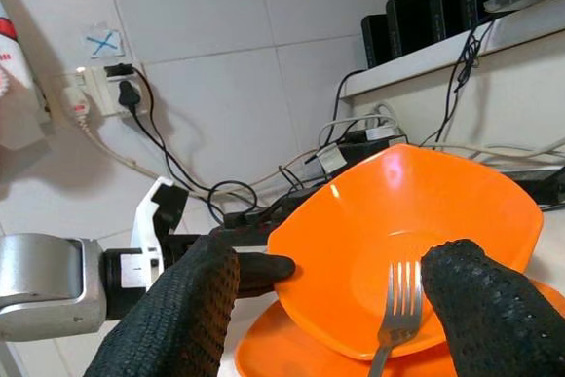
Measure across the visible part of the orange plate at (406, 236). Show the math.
True size ≈ 18.9 cm
Edges: (284, 308), (507, 178)
Size in pixels = √((507 − 284)² + (308 − 178)²) = 258 px
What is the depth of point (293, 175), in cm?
81.9
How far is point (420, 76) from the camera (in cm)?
70.5
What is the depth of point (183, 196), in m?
0.315
